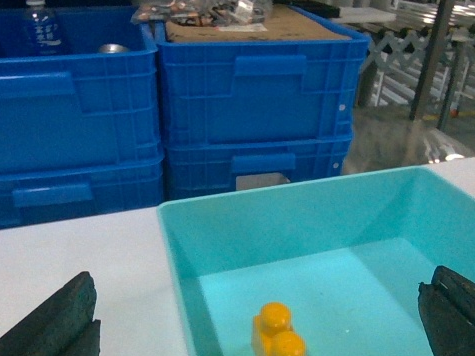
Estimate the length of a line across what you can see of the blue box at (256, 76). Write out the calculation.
Physical size ~ 30.3 cm
Edge pixels: (161, 82), (358, 70)
Size in the image = sqrt((358 - 161)**2 + (82 - 70)**2) = 197 px
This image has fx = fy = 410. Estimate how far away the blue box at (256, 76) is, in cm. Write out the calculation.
Distance = focal length * physical size / size in the image = 410 * 30.3 / 197 = 63.1 cm
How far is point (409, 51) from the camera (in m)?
1.744
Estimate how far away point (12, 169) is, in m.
0.550
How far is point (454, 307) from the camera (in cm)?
9.1
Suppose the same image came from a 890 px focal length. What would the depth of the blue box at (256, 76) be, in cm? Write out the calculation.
Distance = focal length * physical size / size in the image = 890 * 30.3 / 197 = 136.9 cm
